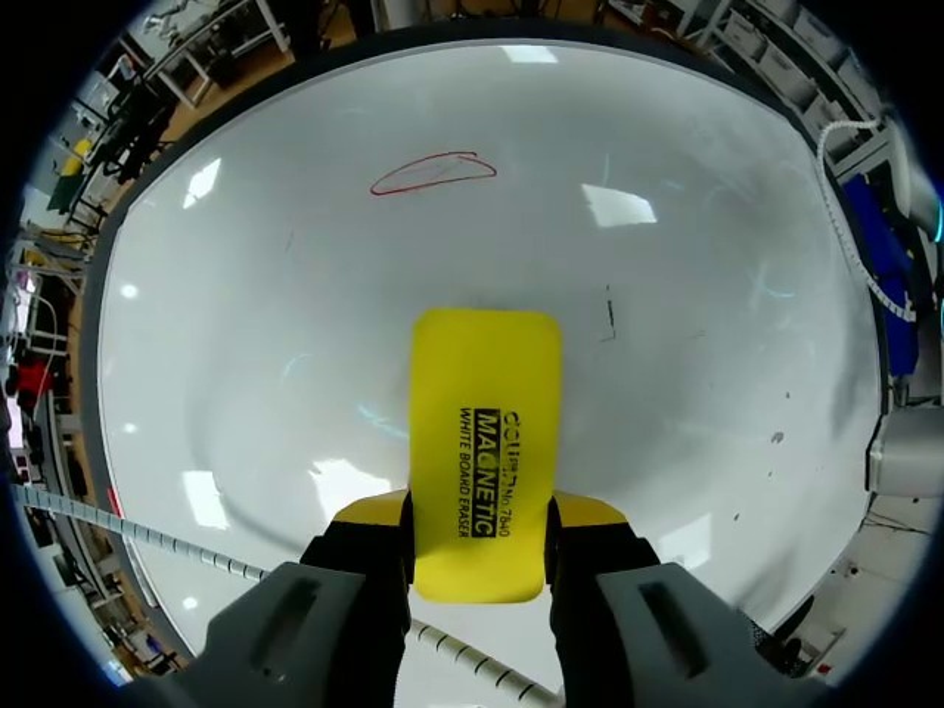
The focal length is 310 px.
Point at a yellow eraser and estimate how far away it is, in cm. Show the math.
Pixel: (487, 368)
Edges: (410, 454), (554, 459)
Size in the image = sqrt((554 - 410)^2 + (459 - 454)^2) = 144 px
Real size: about 4.4 cm
Distance from the camera = focal length * real size / size in the image = 310 * 4.4 / 144 = 9.5 cm
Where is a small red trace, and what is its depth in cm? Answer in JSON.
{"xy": [431, 170], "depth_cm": 13.4}
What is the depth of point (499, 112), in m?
0.138
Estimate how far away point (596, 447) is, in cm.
12.3
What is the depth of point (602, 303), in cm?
12.8
